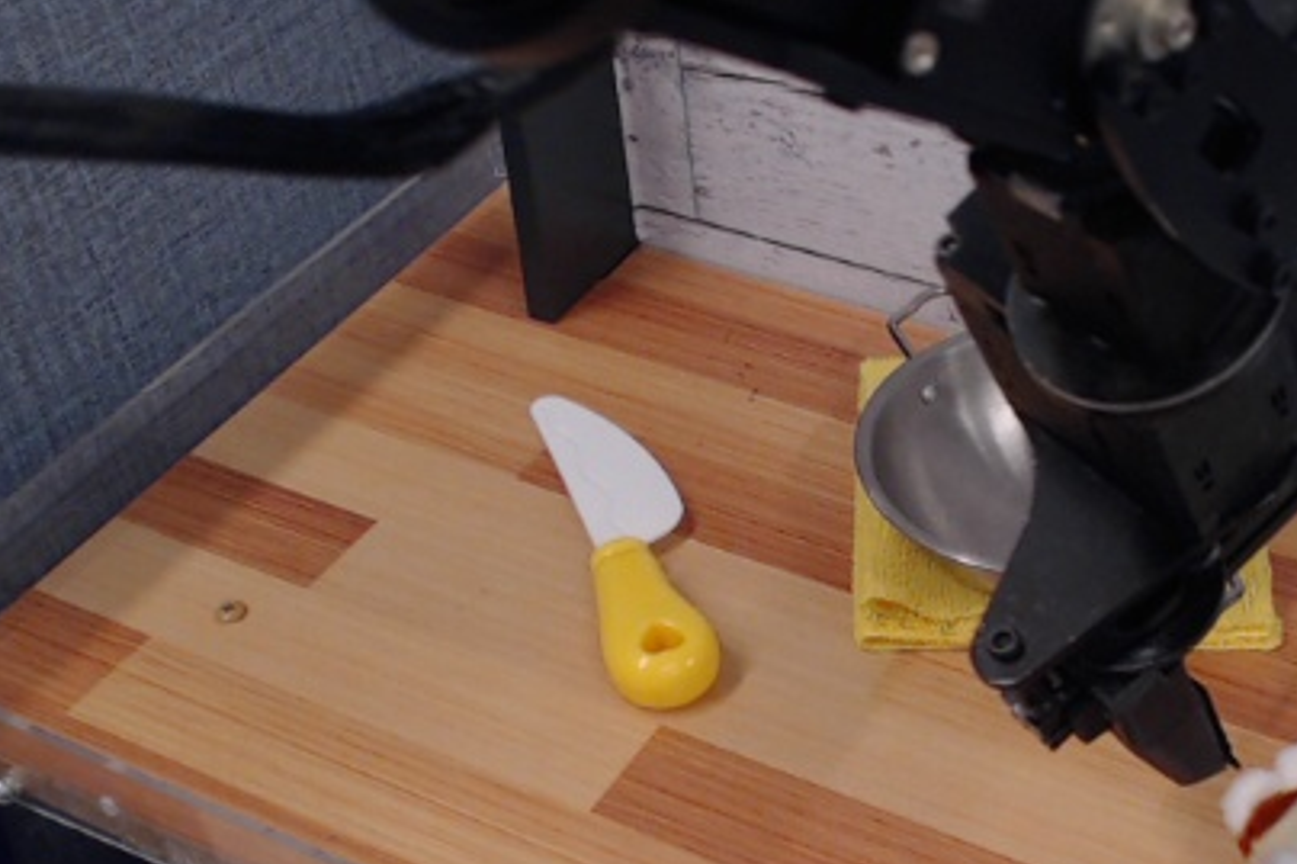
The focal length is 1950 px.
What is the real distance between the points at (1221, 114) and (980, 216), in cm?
5.8
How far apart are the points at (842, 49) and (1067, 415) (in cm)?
11.6
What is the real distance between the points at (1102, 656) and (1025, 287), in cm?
6.8
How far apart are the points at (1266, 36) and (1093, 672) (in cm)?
11.9
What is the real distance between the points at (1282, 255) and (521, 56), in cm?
12.0
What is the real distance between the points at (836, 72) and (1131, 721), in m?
0.155
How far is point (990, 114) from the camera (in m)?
0.198
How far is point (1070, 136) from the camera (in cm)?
21.0
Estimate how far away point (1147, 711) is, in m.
0.316
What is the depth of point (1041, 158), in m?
0.242
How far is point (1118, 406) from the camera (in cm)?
26.5
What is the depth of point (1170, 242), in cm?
24.3
